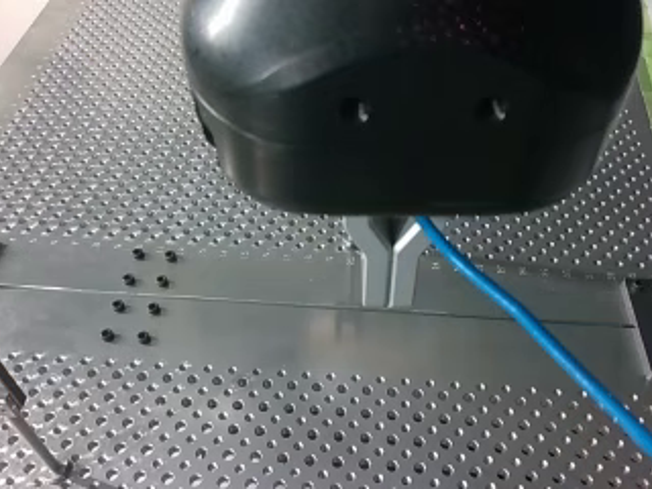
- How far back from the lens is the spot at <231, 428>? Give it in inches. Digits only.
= 18.5
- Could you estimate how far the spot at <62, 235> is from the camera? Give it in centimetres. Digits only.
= 60.0
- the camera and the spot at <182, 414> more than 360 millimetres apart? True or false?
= true
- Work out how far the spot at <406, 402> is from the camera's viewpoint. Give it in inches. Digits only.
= 19.0
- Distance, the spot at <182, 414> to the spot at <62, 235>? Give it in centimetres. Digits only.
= 23.5
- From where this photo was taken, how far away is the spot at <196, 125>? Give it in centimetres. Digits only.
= 71.3
